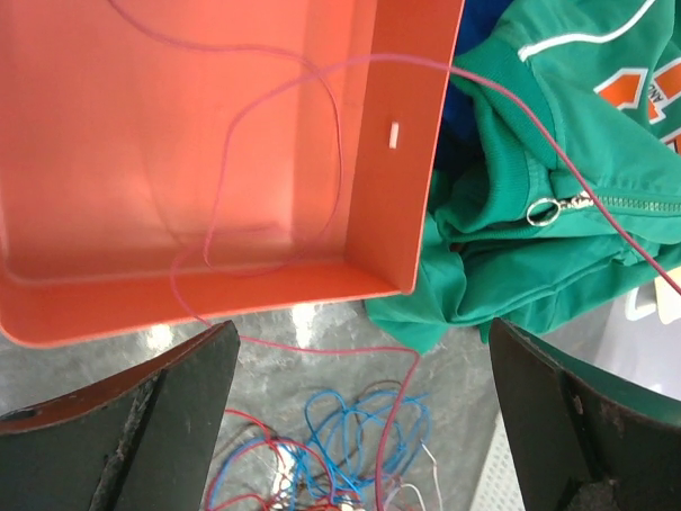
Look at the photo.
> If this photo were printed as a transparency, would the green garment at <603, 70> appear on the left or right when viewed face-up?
right
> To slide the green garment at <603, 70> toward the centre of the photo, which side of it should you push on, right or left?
right
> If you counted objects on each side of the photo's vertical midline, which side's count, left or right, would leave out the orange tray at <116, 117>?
right
